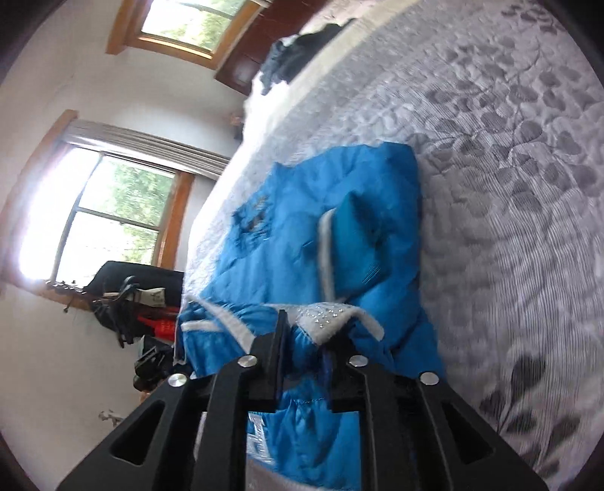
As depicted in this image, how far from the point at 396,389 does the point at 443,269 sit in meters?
0.097

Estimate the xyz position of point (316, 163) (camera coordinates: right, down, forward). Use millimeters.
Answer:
(16, -105, 246)

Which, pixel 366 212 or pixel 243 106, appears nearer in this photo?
pixel 366 212

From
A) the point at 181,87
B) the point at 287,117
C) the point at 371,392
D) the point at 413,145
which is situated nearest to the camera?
the point at 371,392

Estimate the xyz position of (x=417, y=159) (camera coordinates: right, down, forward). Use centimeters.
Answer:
(9.4, -8.0, 16.2)

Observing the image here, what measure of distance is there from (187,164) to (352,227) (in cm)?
248.6

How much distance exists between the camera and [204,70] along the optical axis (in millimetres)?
2024

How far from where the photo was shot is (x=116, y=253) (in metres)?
1.663

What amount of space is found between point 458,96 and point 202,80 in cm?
328.6

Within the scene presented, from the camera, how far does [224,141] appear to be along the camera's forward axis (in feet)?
8.802

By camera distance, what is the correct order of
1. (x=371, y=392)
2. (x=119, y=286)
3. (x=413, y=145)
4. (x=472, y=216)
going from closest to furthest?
1. (x=371, y=392)
2. (x=472, y=216)
3. (x=413, y=145)
4. (x=119, y=286)

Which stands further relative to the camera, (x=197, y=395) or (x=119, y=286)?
(x=119, y=286)

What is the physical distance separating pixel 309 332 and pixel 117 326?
1727 mm

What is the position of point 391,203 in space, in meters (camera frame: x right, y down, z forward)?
(0.061, -0.037, 0.148)

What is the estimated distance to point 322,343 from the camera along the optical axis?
9.1cm

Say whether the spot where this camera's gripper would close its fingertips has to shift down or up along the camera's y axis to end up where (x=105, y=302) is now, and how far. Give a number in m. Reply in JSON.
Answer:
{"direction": "down", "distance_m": 0.273}

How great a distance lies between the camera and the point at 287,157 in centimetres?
34.7

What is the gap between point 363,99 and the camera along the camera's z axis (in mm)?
228

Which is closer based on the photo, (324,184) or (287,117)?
(324,184)

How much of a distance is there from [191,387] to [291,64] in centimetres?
74.1

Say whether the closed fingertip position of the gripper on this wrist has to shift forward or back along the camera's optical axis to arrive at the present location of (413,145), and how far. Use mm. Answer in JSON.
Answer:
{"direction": "forward", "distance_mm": 37}

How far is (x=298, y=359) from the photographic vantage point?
9.4cm

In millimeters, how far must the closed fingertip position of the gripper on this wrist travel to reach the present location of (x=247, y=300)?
190

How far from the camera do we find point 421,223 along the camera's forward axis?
153 millimetres

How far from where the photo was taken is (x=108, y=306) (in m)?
1.134

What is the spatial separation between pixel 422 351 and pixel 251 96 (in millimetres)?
2904

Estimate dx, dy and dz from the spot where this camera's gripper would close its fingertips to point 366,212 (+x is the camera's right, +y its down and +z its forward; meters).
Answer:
(0.043, -0.067, 0.025)
